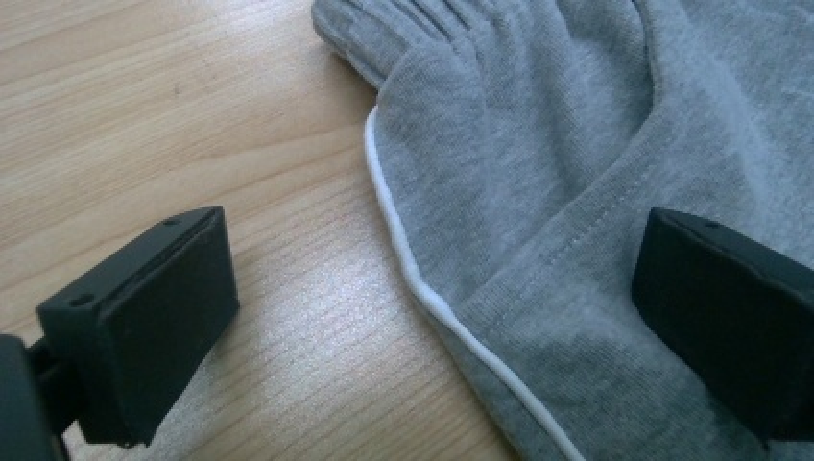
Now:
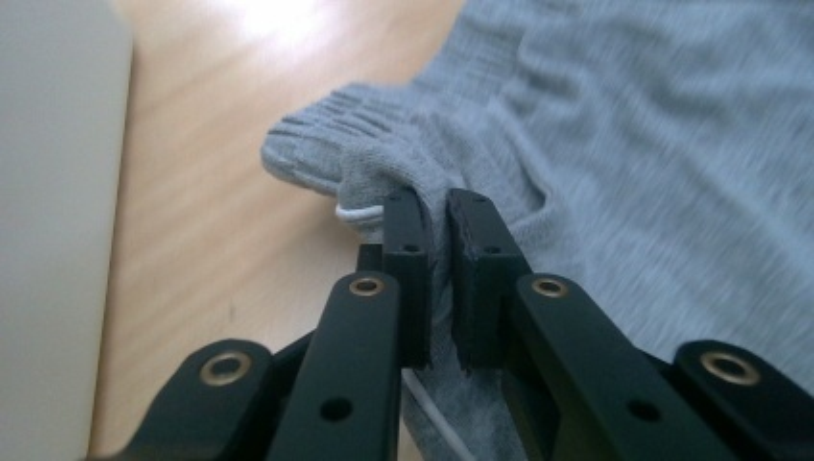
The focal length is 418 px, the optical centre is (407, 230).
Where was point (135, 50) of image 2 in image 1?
out of view
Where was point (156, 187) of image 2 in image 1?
out of view
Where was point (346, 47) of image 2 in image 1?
out of view
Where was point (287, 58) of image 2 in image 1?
out of view
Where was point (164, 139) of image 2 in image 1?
out of view
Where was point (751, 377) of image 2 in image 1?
on the gripper
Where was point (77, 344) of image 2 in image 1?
out of view
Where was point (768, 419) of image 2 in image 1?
on the gripper
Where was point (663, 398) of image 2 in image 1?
on the gripper
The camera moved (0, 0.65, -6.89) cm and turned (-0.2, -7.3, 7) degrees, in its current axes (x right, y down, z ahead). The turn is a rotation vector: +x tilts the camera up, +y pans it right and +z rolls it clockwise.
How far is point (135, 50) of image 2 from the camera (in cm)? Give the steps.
In image 1: out of view, so can't triangulate
Estimated depth ≈ 23.8 cm
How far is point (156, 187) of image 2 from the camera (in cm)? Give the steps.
In image 1: out of view, so can't triangulate
Estimated depth ≈ 19.7 cm
